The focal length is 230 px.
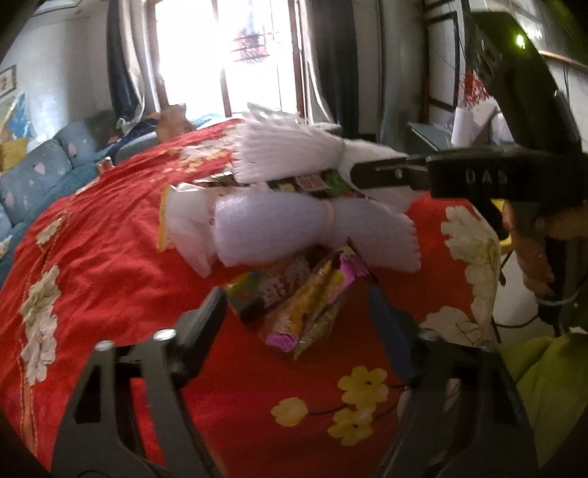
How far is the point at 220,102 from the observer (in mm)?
2099

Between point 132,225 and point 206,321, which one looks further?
point 132,225

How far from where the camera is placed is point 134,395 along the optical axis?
0.297ft

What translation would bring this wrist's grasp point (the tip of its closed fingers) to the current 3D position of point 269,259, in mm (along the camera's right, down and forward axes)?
(-14, -20, 3)

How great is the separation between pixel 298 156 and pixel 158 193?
0.248 m

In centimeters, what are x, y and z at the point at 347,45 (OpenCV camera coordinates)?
(45.6, -158.8, 136.5)

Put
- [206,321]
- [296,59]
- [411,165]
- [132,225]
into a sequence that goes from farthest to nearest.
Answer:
[296,59] > [132,225] > [411,165] > [206,321]

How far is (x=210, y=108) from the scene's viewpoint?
2.150m

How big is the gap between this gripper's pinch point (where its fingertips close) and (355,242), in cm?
5.2

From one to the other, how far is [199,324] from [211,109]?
2.679m

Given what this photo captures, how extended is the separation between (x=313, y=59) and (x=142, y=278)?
77.39 inches

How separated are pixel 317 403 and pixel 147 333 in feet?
0.422

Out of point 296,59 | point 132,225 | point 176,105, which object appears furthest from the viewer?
point 296,59

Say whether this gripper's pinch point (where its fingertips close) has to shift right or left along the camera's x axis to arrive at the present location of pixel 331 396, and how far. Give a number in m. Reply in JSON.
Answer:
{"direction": "right", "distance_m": 0.020}

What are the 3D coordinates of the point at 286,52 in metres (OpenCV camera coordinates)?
(-0.070, -1.812, 1.715)

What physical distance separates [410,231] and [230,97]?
2.553 metres

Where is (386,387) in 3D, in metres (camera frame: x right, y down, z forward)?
(0.050, 0.083, 0.095)

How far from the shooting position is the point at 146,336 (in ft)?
0.426

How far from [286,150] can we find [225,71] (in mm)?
2470

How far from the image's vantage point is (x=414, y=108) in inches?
57.25

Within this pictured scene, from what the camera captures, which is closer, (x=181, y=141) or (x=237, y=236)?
(x=237, y=236)

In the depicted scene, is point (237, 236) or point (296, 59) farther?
point (296, 59)

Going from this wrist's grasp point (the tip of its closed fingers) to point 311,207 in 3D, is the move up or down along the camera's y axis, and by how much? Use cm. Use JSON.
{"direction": "up", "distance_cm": 5.1}

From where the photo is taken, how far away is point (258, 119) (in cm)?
15.1

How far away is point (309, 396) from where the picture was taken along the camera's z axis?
9.7cm

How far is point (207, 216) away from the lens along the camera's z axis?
0.158m

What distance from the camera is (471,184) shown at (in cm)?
6.9
